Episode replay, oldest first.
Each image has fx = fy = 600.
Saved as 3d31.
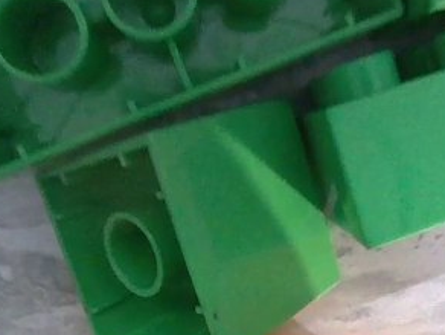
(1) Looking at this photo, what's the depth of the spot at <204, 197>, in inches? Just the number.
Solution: 3.1
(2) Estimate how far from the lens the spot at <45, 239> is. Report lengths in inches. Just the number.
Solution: 4.2
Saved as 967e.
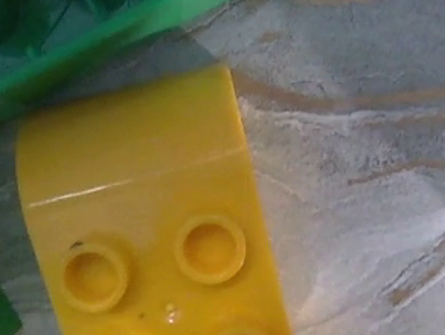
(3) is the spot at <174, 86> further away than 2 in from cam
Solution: yes
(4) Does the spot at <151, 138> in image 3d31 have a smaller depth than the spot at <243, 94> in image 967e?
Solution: yes
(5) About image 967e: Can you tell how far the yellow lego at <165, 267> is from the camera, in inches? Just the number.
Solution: 3.2
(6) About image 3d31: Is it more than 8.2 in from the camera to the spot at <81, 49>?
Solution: no
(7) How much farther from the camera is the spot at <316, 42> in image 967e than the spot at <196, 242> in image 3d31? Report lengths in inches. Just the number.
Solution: 0.8
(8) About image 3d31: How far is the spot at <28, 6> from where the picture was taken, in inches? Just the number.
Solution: 3.6
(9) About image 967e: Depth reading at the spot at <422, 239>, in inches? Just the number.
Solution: 4.0
